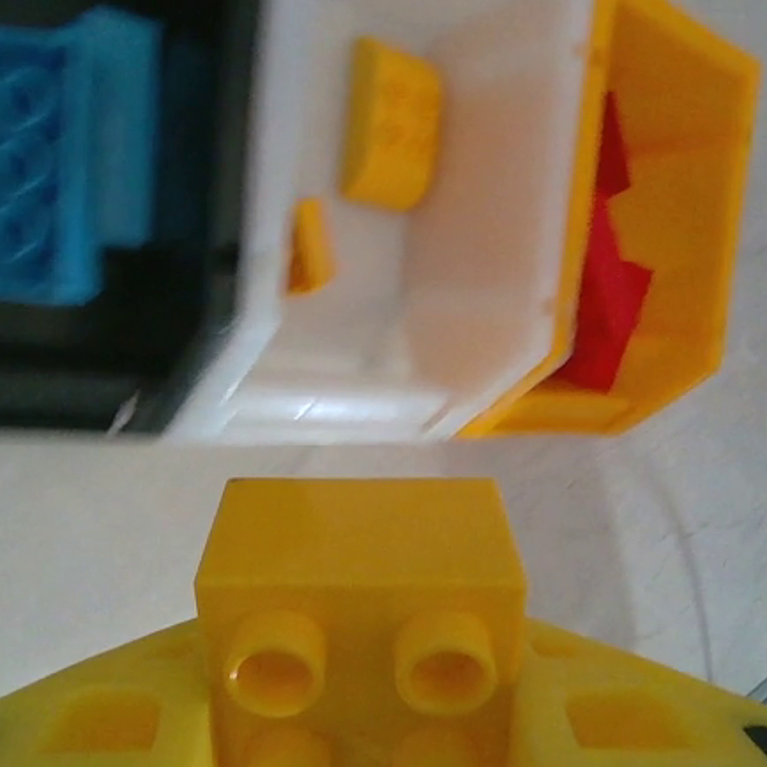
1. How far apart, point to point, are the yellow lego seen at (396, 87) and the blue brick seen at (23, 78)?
approximately 14 cm
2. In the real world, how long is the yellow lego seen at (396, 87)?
approximately 6 cm
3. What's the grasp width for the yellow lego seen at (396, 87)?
approximately 4 cm
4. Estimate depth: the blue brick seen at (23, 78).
approximately 17 cm
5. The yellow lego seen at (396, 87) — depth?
approximately 27 cm
